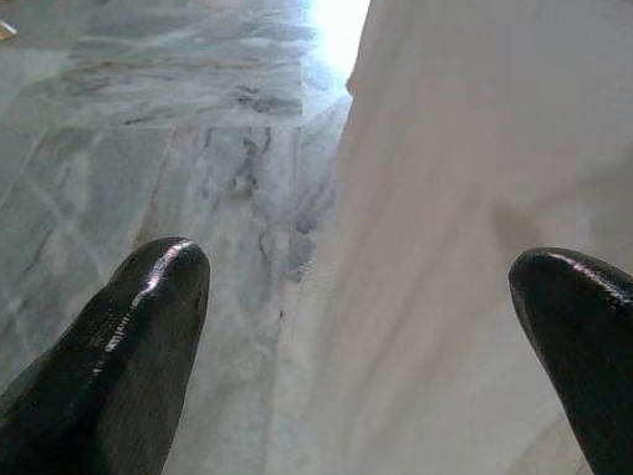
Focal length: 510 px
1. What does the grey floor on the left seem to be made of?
Marble or marble-look tile
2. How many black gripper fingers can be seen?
There are two black gripper fingers.
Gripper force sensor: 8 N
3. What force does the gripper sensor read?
The gripper force sensor reads 8 N.
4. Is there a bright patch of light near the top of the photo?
Yes, there is a bright patch of light near the top.
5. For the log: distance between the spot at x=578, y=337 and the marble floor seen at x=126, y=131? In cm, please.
approx. 122.7cm
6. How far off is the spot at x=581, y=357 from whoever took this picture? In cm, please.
approx. 7.9cm
